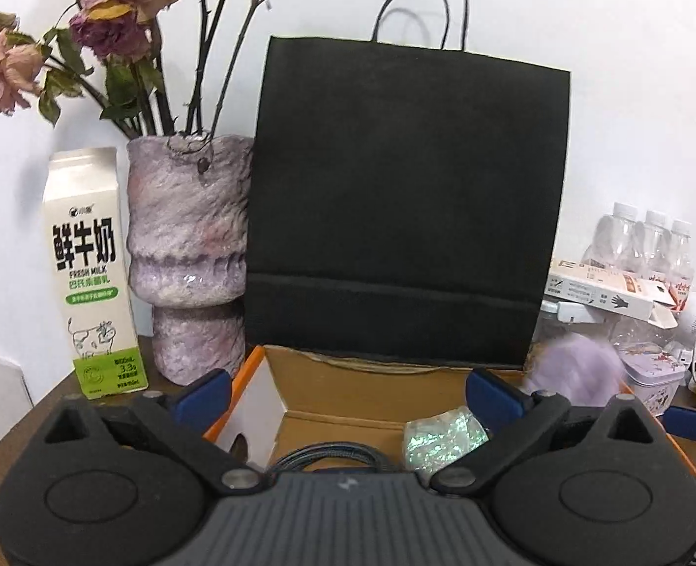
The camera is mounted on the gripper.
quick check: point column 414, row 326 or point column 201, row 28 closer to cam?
point column 201, row 28
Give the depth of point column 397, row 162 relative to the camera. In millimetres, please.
269 mm
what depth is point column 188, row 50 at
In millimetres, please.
340 mm
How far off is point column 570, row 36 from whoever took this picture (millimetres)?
306 mm
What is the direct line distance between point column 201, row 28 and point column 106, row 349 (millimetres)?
288 mm
